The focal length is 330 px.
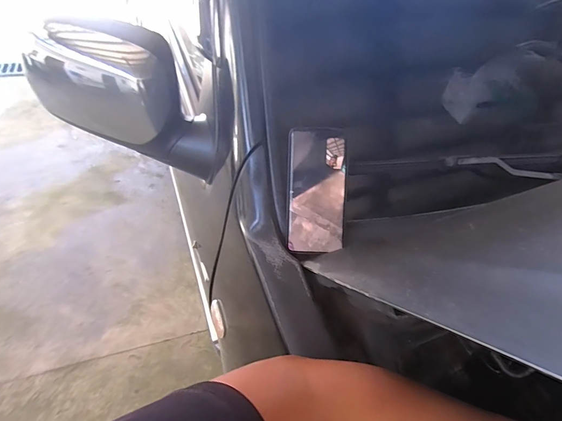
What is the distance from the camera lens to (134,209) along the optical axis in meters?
1.910

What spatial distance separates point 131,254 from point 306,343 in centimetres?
154.8

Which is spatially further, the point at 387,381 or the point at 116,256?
the point at 116,256

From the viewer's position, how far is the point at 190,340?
58.77 inches

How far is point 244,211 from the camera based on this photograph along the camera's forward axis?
0.477 metres

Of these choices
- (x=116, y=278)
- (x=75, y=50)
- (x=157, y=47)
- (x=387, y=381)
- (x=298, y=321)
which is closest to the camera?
(x=387, y=381)

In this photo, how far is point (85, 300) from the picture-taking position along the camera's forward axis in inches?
62.29

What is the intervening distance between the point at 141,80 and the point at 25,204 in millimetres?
1797

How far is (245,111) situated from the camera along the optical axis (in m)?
0.481

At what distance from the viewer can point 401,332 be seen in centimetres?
41.0

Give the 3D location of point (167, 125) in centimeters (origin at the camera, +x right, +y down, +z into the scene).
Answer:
(-17.1, -13.0, 53.4)

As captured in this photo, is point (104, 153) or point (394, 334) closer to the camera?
point (394, 334)

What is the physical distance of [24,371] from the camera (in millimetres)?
1385

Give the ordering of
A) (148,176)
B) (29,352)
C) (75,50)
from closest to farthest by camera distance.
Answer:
(75,50)
(29,352)
(148,176)

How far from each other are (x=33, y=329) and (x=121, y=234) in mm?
526

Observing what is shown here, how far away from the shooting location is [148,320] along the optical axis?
153.1 centimetres

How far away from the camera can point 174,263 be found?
1673mm

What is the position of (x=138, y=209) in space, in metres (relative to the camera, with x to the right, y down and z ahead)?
(-0.767, -0.004, 1.911)

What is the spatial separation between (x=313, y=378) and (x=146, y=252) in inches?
63.10

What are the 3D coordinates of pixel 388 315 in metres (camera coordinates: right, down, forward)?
(0.140, 0.136, 0.420)

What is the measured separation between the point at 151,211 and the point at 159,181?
251mm

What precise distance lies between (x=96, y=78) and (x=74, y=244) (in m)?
1.403

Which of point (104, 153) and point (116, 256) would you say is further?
point (104, 153)
